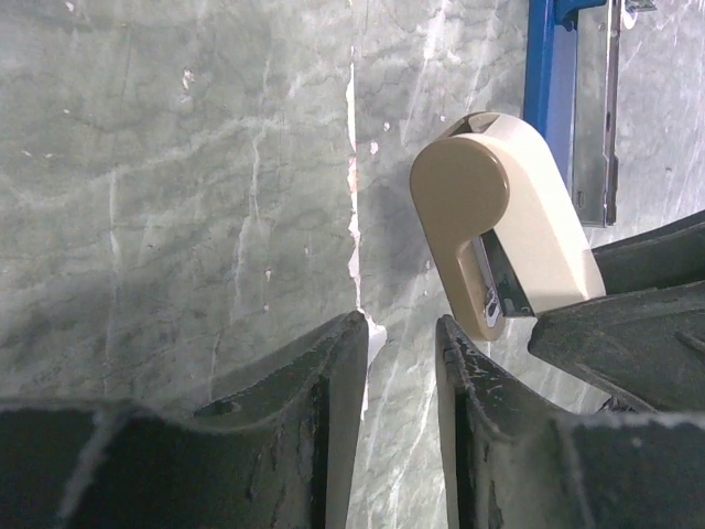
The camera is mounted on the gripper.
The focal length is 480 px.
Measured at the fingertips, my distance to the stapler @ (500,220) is 5.0 centimeters.
